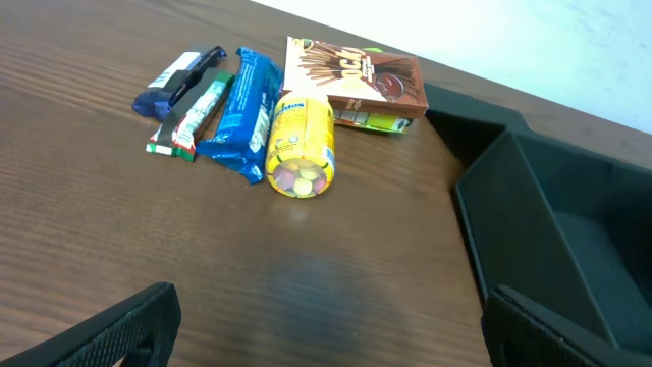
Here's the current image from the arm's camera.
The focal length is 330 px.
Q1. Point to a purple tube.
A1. Not in frame

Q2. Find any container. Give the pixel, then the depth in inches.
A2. (x=571, y=204), 14.2 inches

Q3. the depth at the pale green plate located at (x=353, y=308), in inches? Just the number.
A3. Not in frame

